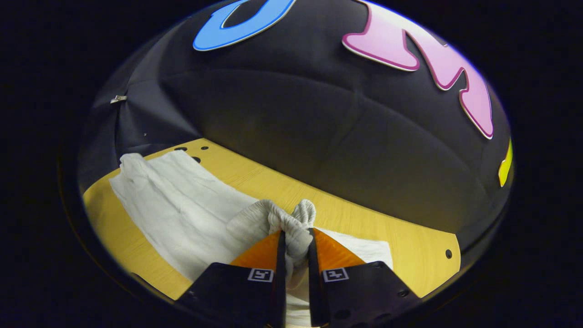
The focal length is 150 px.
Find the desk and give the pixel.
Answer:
(387, 237)

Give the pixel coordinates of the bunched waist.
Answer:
[291,223]

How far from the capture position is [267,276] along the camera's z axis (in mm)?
58

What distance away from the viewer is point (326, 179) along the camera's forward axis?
1.052 ft

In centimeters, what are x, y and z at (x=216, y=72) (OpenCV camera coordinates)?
(-18.9, -26.7, 24.8)

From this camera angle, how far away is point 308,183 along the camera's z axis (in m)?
0.35

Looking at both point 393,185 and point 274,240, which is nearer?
point 274,240

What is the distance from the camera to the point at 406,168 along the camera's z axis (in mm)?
229

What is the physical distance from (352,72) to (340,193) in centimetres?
29.0

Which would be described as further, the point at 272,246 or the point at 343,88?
the point at 343,88

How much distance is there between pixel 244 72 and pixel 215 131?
208mm

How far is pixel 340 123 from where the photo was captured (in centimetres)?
23.7

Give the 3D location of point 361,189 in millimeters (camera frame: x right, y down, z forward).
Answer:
(155, 56, 300)

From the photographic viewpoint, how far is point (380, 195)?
0.951 ft

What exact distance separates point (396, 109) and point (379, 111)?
3.4 centimetres

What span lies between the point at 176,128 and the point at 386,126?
2.114 feet

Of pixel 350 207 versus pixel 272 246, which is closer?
pixel 272 246

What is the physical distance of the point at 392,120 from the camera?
19.5 cm

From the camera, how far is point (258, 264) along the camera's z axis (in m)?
0.07
